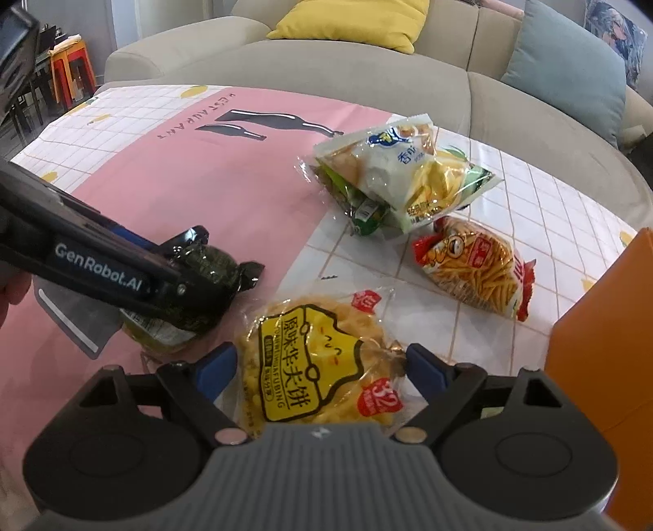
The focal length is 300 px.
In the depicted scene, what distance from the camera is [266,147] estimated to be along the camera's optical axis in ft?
0.999

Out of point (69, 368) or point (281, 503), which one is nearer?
point (281, 503)

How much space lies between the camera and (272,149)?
11.90 inches

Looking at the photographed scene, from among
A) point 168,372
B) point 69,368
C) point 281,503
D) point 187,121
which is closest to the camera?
point 281,503

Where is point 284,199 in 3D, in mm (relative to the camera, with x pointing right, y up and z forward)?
(-33, 64, 252)

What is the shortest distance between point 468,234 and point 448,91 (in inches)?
20.13

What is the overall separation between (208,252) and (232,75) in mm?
510

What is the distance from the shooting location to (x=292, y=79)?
1.525ft

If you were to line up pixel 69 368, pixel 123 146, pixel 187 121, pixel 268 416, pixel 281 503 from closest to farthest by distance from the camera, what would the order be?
pixel 281 503, pixel 268 416, pixel 69 368, pixel 123 146, pixel 187 121

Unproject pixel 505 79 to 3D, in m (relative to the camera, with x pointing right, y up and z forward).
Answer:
(0.555, 0.597, 0.665)

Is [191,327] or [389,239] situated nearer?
[191,327]

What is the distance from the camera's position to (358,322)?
5.08 inches

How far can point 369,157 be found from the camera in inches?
7.56

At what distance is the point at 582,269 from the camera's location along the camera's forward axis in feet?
0.754

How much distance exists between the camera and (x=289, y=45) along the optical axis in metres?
0.632

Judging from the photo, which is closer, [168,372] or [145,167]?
[168,372]

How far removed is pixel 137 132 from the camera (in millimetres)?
338

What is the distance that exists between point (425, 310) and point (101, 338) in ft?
0.717

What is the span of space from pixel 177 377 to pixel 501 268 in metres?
0.181

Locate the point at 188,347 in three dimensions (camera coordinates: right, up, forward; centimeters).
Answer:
(-7.9, -4.2, 16.4)

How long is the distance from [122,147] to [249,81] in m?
0.272

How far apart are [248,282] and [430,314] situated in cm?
12.0

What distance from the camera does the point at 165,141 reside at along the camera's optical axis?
313 mm
